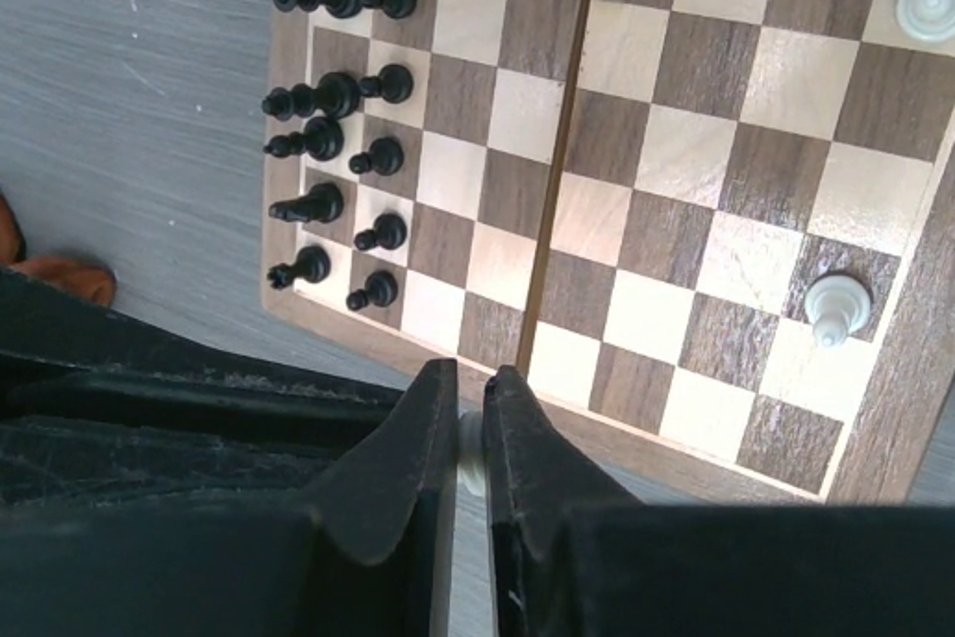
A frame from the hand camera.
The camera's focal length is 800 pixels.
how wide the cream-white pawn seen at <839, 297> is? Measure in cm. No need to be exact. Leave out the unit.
2
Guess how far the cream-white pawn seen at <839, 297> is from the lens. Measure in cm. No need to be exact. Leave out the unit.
25
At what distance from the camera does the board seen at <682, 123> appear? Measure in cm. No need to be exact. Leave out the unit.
27
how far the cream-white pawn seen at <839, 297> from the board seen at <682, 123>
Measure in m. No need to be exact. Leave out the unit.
0.08
